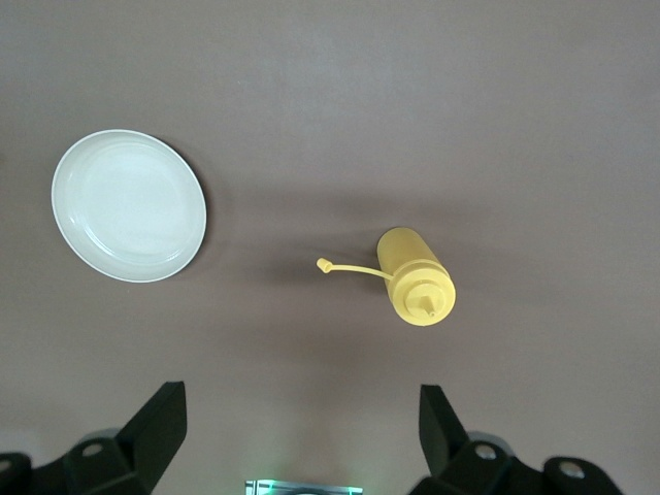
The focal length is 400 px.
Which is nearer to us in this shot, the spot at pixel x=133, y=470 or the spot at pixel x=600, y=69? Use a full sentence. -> When the spot at pixel x=133, y=470 and the spot at pixel x=600, y=69 are compared by distance to the camera, the closer is the spot at pixel x=133, y=470.
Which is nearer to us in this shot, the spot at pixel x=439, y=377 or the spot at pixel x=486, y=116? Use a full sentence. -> When the spot at pixel x=439, y=377 and the spot at pixel x=486, y=116 are compared by distance to the camera, the closer is the spot at pixel x=486, y=116.
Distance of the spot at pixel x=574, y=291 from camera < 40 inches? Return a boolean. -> true
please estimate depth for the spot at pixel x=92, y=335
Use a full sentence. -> From the viewpoint of this photo, the spot at pixel x=92, y=335 is 23 inches away.
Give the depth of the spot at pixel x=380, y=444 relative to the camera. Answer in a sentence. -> The camera's distance to the spot at pixel x=380, y=444 comes out to 25 inches.
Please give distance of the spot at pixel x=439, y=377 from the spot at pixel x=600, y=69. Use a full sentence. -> The spot at pixel x=600, y=69 lies at a distance from the spot at pixel x=439, y=377 of about 18 inches.
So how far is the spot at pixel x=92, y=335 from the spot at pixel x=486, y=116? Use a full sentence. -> The distance separating the spot at pixel x=92, y=335 and the spot at pixel x=486, y=116 is roughly 25 inches.
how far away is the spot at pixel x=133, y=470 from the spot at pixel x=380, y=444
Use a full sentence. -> The Euclidean distance from the spot at pixel x=380, y=444 to the spot at pixel x=133, y=470 measures 24 inches.
